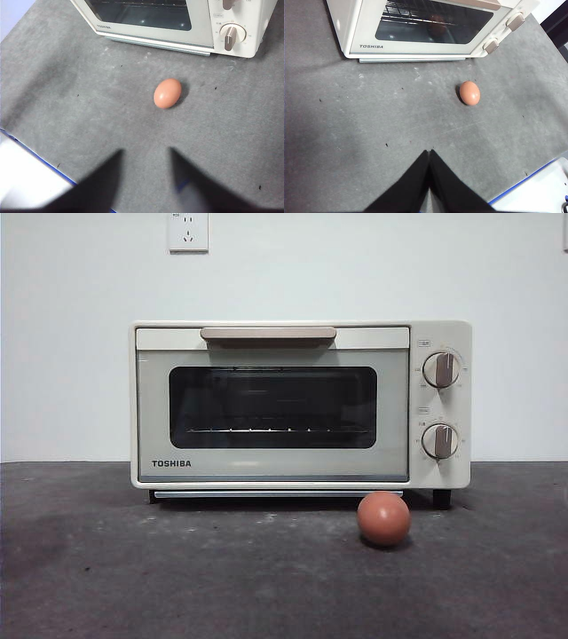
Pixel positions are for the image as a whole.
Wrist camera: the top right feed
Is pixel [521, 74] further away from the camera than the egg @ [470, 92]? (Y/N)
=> Y
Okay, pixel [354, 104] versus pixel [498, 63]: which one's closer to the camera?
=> pixel [354, 104]
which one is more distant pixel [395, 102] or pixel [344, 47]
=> pixel [395, 102]
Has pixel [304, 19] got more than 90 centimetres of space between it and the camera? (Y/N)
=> N
